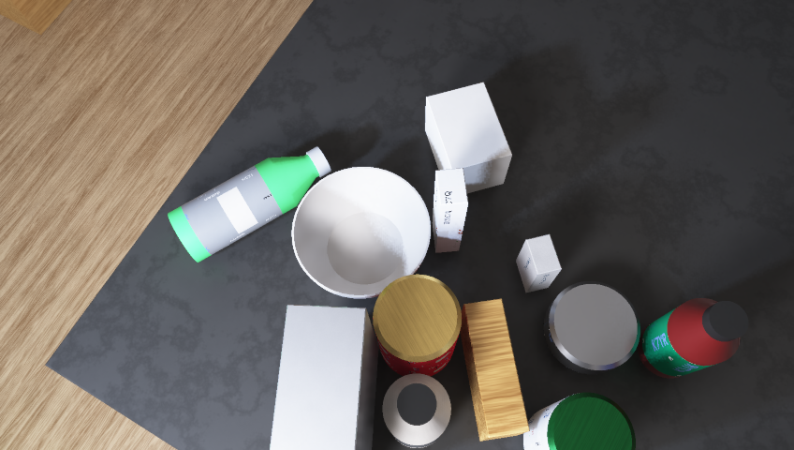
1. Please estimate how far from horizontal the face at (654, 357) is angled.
90 degrees
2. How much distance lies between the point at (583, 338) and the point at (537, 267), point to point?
8.0cm
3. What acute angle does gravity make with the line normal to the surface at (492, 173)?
90 degrees
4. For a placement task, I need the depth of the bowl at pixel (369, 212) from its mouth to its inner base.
5.3cm
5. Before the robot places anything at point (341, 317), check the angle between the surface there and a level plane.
0 degrees
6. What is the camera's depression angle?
69 degrees
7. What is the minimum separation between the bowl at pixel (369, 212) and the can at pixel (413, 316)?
0.6cm
